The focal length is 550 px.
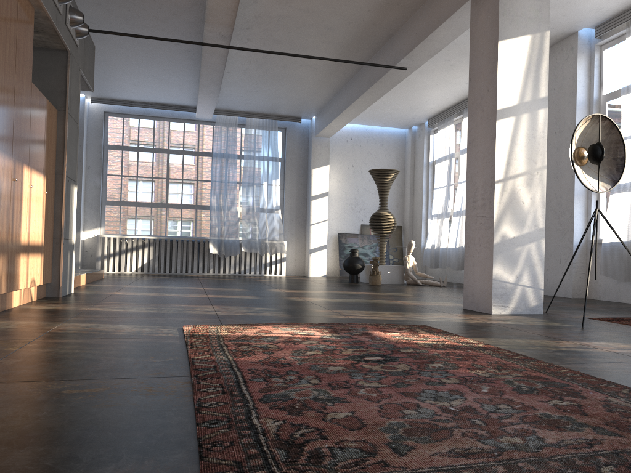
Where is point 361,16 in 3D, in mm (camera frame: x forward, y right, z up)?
(7819, 322, 3319)

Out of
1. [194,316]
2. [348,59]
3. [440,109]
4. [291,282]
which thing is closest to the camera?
[194,316]

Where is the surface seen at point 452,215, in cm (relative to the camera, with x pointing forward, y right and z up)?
(1274, 266, 78)

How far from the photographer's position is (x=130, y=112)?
42.1ft

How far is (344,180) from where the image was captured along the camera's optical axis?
14.2m

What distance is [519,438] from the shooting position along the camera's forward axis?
1613 millimetres

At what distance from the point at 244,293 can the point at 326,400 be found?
542cm

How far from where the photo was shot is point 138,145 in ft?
42.2

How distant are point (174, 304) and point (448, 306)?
295cm

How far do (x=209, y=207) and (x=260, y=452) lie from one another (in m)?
12.3

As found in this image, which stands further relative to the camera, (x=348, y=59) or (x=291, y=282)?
(x=291, y=282)

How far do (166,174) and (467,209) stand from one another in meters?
9.10

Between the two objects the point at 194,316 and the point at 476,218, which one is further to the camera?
the point at 476,218

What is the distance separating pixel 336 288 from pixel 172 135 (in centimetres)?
663

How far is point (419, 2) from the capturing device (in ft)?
24.0

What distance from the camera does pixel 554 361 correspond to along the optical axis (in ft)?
9.51

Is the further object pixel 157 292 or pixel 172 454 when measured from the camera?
pixel 157 292

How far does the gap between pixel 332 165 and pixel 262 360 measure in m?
11.8

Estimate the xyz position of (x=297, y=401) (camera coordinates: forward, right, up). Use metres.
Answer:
(1.95, -0.15, -0.55)

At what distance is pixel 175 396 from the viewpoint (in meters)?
2.00

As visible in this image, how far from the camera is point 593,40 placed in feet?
26.7

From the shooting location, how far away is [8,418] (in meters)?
1.69

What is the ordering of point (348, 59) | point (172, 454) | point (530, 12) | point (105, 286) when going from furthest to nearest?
1. point (348, 59)
2. point (105, 286)
3. point (530, 12)
4. point (172, 454)
